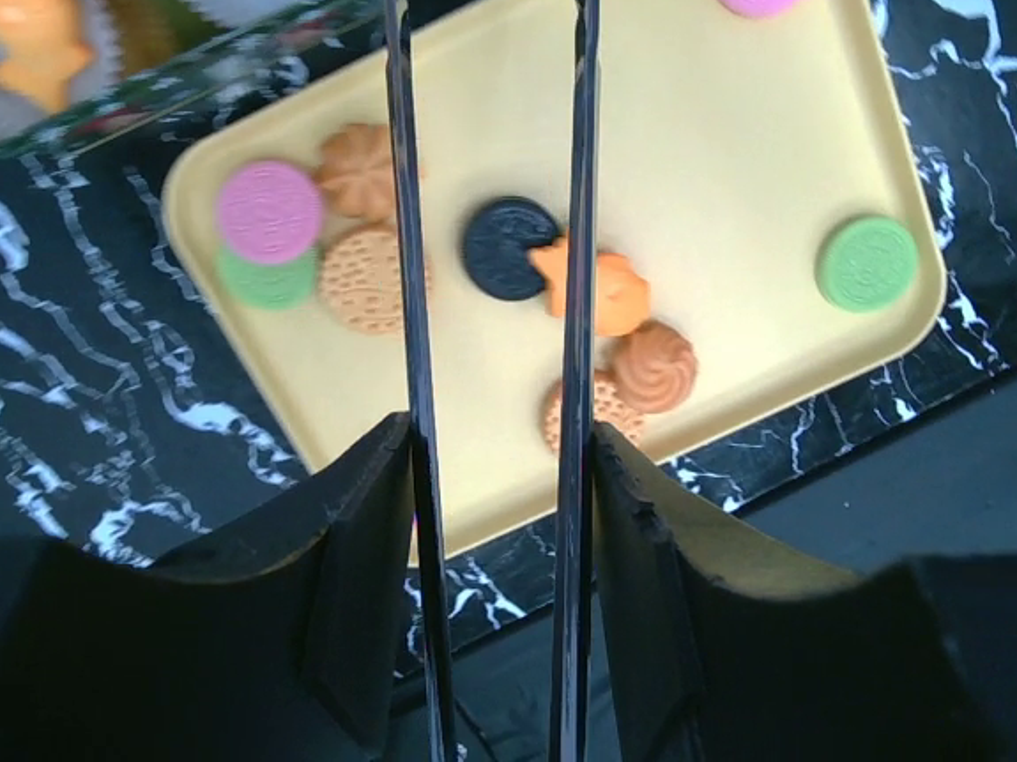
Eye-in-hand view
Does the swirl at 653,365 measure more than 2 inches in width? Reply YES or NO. NO.
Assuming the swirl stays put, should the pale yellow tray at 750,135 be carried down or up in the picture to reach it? Down.
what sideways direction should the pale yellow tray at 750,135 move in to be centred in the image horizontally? Left.
